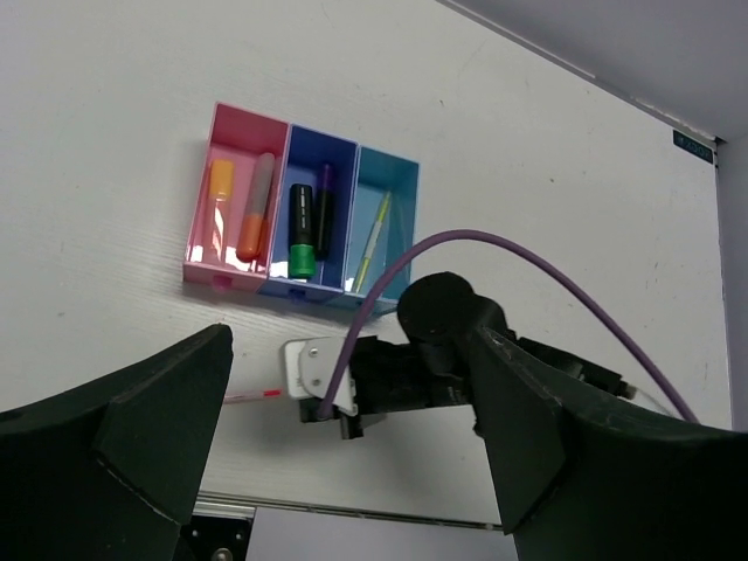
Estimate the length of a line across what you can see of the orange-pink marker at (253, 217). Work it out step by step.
Real span ≈ 12.1 cm
Endpoints: (246, 260), (264, 153)
Span in the image = sqrt((264 - 246)^2 + (260 - 153)^2) = 109 px
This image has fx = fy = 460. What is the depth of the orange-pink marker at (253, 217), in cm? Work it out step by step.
Depth = focal length * real span / span in the image = 460 * 12.1 / 109 = 51.1 cm
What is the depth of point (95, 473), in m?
0.08
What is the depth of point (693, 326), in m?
0.74
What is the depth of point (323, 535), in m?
0.46
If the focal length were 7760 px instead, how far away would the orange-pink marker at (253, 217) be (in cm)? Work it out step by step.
Depth = focal length * real span / span in the image = 7760 * 12.1 / 109 = 861.4 cm
